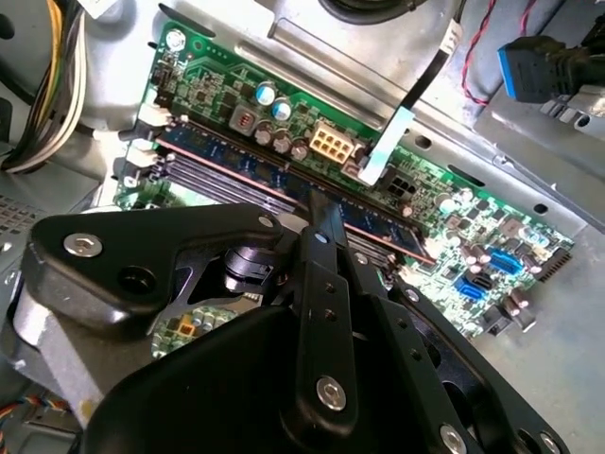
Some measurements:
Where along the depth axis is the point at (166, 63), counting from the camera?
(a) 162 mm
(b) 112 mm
(a)
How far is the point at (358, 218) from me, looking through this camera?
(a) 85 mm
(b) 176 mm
(b)
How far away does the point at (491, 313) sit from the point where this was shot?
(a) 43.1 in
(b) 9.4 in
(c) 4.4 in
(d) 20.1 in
(b)
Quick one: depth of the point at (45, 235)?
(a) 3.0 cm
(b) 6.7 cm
(b)
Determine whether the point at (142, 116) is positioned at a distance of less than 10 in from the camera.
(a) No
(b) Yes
(b)
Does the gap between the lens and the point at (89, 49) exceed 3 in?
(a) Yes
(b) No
(a)
